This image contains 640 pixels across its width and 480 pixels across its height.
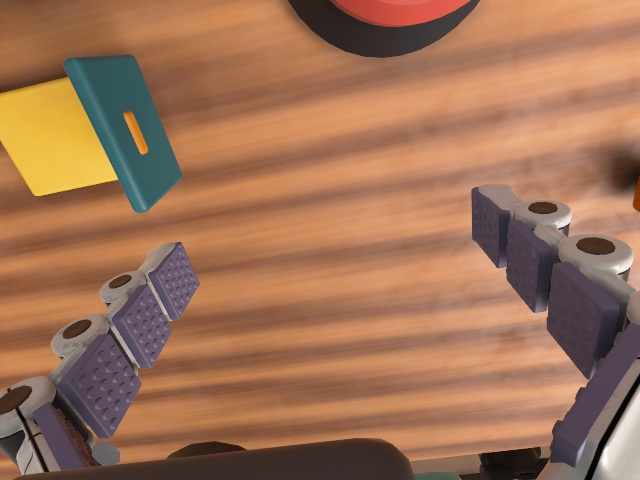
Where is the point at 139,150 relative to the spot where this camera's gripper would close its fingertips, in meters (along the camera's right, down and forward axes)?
(-0.109, -0.053, 0.067)

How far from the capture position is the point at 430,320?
378mm

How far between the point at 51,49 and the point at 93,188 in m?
0.105

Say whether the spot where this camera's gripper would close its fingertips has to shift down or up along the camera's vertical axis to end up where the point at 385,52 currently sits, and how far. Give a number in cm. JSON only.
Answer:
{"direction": "up", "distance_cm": 12.7}

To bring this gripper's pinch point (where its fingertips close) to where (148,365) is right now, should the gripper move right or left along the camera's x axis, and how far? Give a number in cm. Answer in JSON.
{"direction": "left", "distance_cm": 5.8}

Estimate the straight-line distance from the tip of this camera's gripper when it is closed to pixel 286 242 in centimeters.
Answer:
18.8

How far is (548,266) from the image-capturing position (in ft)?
0.321

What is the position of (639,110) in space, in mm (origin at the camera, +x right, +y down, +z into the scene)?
(243, -99, 278)

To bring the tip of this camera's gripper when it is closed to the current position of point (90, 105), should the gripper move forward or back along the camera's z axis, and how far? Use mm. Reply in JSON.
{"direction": "forward", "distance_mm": 37}

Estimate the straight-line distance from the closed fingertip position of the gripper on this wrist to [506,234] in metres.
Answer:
0.066

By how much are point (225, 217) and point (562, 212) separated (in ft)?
0.875

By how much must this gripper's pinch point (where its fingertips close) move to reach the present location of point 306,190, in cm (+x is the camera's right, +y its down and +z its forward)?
(-1.4, -4.2, 16.1)

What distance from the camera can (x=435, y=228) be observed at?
1.073ft

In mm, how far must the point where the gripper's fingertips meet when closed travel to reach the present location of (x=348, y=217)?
176

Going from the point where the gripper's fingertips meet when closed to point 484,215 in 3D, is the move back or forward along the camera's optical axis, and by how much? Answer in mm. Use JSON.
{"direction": "back", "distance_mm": 21}

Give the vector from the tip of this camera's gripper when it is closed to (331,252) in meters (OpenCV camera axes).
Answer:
(0.009, 0.012, 0.190)

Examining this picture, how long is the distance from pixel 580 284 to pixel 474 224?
0.201ft

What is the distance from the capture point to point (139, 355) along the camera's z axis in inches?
4.59

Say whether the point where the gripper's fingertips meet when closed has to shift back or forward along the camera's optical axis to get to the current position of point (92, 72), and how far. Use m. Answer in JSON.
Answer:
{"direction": "forward", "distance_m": 0.037}

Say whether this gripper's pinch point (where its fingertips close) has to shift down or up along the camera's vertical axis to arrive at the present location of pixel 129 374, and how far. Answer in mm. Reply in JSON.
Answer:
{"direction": "down", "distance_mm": 40}
